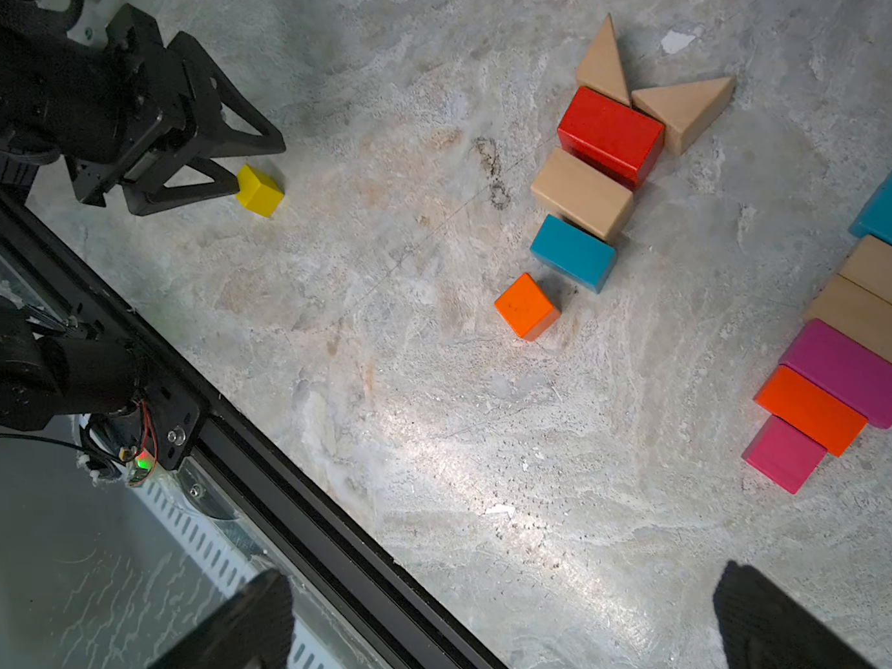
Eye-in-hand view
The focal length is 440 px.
Input: What's the length of the vector from the pink cube at [782, 452] to the pink bar at [849, 373]? Measure in cm. Digits only.
Output: 5.4
Input: What's the end-to-end length of the red block at [610, 134]? Measure in cm. Digits only.
Output: 6.5
